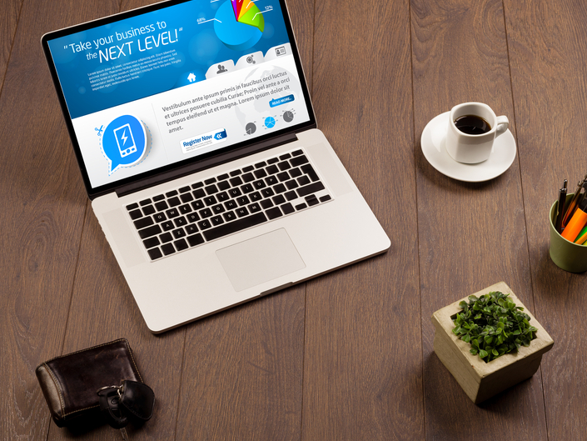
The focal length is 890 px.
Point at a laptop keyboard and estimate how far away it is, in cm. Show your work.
Location: (227, 204)
Endpoints: (137, 231), (317, 176)
Apparent size = √((317 - 137)² + (231 - 176)²) = 188 px
Real size ≈ 27.5 cm
Distance from the camera = focal length · real size / apparent size = 890 · 27.5 / 188 = 130.2 cm
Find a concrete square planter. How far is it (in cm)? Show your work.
Location: (475, 367)
Endpoints: (434, 342), (539, 365)
Apparent size = √((539 - 434)² + (365 - 342)²) = 107 px
Real size ≈ 13.5 cm
Distance from the camera = focal length · real size / apparent size = 890 · 13.5 / 107 = 112.3 cm
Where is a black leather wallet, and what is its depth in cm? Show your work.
Location: (92, 378)
Endpoints: (39, 385), (151, 388)
Apparent size = √((151 - 39)² + (388 - 385)²) = 112 px
Real size ≈ 14.5 cm
Distance from the camera = focal length · real size / apparent size = 890 · 14.5 / 112 = 115.2 cm
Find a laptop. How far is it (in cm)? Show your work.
Location: (206, 151)
Endpoints: (131, 11), (279, 288)
Apparent size = √((279 - 131)² + (288 - 11)²) = 314 px
Real size ≈ 45.7 cm
Distance from the camera = focal length · real size / apparent size = 890 · 45.7 / 314 = 129.5 cm
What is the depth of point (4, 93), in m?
1.485
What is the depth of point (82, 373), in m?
1.167
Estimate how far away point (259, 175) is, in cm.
133.1
